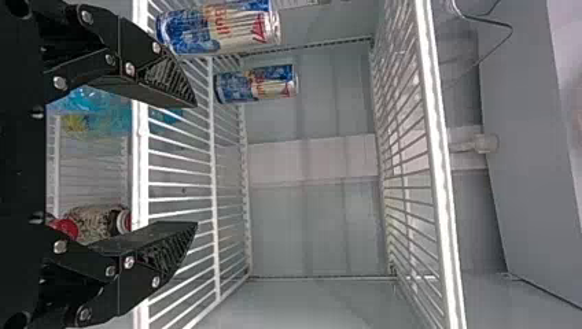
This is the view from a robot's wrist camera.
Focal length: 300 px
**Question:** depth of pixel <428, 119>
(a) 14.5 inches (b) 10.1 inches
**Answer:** (b) 10.1 inches

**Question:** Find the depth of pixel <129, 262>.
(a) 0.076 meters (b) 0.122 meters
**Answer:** (b) 0.122 meters

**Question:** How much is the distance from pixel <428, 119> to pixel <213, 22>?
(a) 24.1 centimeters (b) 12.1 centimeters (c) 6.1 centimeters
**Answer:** (a) 24.1 centimeters

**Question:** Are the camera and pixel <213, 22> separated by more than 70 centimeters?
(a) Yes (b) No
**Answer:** (b) No

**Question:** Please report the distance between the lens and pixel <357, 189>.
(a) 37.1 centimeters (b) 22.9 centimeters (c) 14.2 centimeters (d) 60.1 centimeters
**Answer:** (d) 60.1 centimeters

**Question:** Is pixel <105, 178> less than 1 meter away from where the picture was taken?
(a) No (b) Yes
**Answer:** (b) Yes

